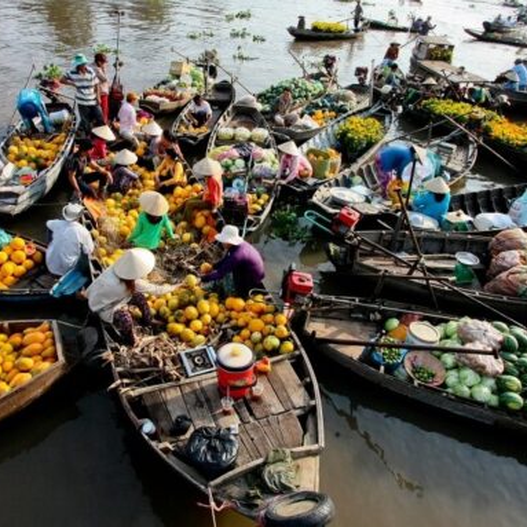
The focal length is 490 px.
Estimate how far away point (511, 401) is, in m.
7.475
